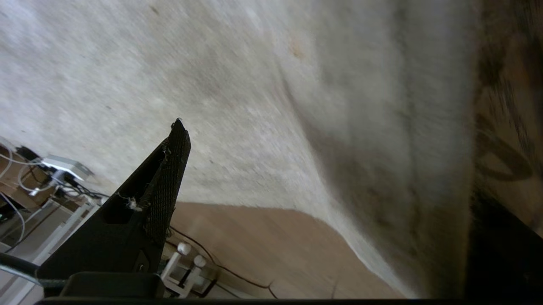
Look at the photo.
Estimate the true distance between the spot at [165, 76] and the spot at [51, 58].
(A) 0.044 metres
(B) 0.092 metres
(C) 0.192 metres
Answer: C
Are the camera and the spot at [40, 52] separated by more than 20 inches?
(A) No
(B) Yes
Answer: A
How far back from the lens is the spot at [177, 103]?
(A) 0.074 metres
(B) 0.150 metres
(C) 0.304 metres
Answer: C
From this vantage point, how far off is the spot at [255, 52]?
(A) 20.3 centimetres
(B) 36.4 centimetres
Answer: A
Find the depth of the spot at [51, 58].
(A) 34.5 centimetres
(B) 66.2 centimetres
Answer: A
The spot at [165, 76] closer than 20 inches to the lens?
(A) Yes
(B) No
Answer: A
